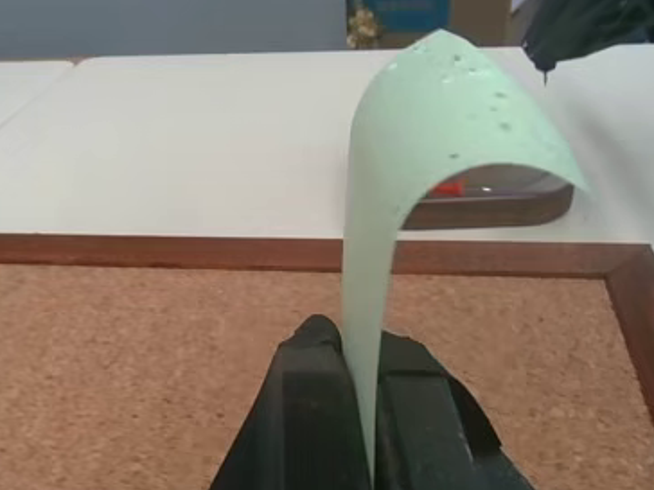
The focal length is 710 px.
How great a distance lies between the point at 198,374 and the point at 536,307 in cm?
10.8

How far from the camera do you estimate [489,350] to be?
0.688 feet

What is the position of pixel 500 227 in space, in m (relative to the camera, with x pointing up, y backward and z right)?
(0.007, -0.290, 0.069)

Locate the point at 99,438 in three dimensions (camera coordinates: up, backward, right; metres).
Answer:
(-0.053, -0.184, -0.062)

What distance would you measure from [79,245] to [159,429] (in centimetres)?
10.6

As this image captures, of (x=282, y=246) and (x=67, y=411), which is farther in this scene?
(x=282, y=246)

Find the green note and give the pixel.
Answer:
(435,158)

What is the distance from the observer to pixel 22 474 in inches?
6.86

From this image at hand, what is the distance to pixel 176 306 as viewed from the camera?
233 millimetres

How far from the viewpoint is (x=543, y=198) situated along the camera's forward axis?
0.934ft

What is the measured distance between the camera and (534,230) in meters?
0.29

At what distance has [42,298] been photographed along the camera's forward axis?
0.24 meters

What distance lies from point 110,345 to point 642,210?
21.4 cm

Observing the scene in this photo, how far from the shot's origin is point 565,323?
221 millimetres

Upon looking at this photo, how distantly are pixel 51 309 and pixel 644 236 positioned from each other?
22.1cm

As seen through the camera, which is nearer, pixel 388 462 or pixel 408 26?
pixel 388 462

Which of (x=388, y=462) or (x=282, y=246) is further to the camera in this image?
(x=282, y=246)

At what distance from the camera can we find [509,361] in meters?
0.21
